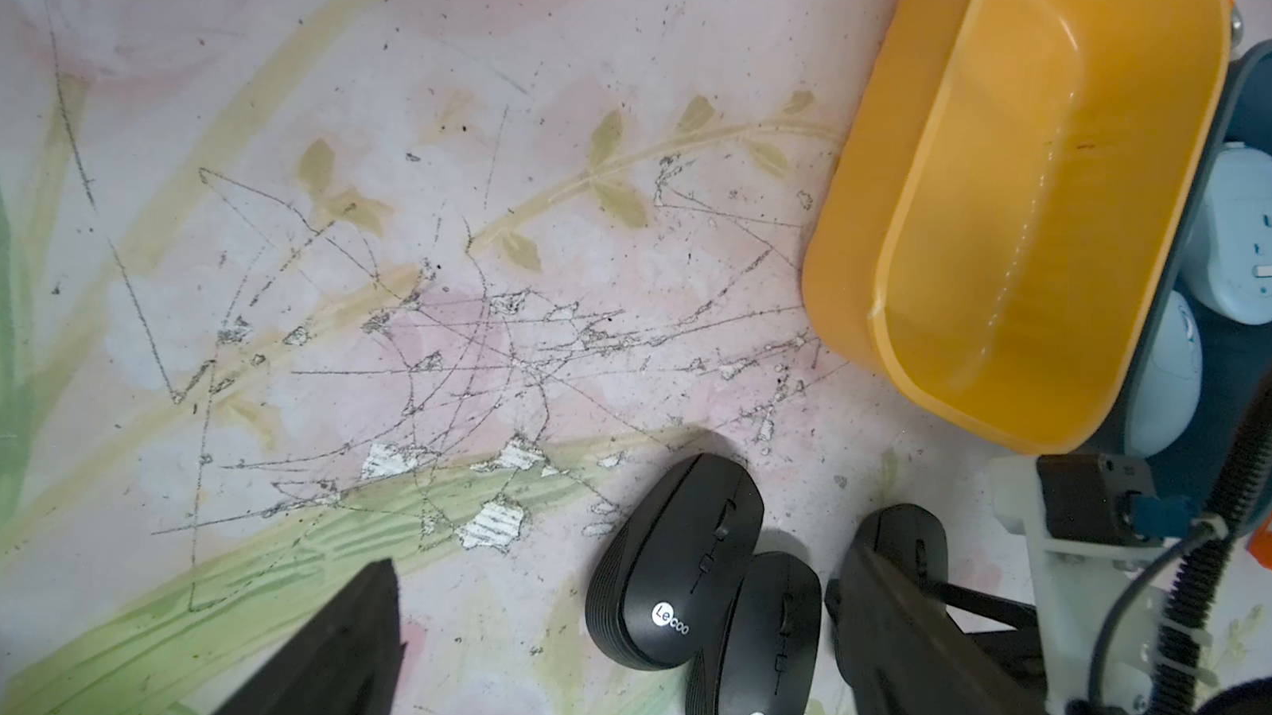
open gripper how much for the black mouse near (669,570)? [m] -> roughly 0.059 m
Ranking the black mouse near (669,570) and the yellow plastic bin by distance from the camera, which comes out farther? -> the yellow plastic bin
